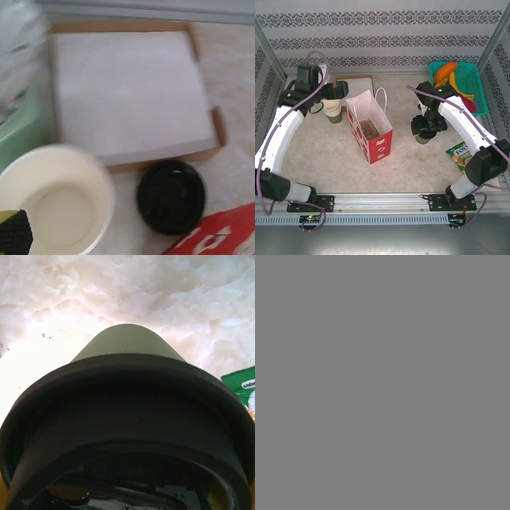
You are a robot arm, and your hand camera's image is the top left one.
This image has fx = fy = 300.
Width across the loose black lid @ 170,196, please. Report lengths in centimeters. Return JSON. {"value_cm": 8.9}
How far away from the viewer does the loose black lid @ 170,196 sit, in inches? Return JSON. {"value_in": 14.8}
